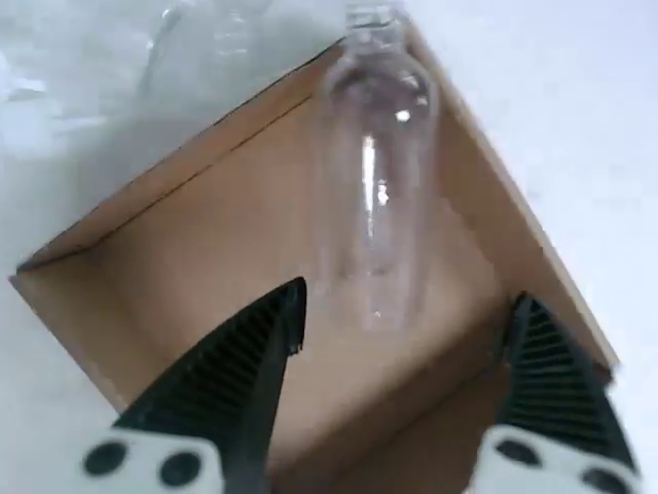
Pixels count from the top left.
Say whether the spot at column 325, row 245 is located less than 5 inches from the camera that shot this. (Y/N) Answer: N.
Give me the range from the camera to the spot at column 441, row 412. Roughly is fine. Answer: From the viewpoint of this photo, the spot at column 441, row 412 is 8 inches away.
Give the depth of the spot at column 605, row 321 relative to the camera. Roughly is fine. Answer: The spot at column 605, row 321 sits 9 inches from the camera.
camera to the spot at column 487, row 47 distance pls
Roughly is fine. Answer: Seen from the camera, the spot at column 487, row 47 lies at a depth of 8 inches.
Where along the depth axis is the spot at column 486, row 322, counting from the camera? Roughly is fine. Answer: The distance between the camera and the spot at column 486, row 322 comes out to 8 inches.
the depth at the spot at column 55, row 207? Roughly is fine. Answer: The depth at the spot at column 55, row 207 is 8 inches.
